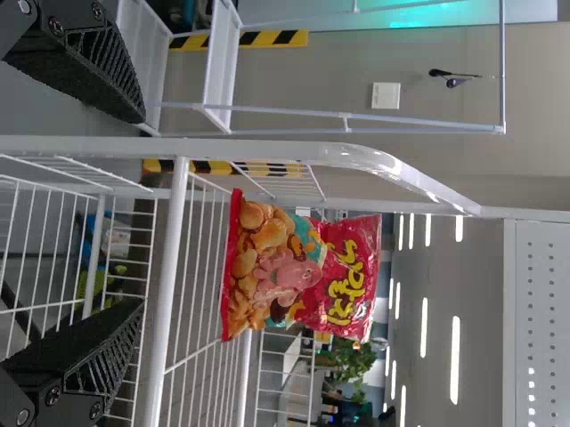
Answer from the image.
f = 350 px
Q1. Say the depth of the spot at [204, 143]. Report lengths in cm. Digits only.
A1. 27.7

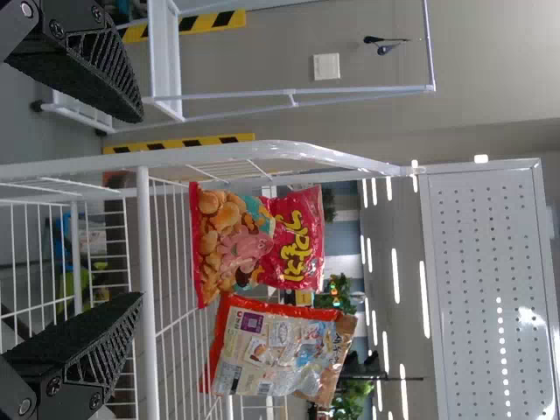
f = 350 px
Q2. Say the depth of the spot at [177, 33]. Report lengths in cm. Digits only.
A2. 159.5

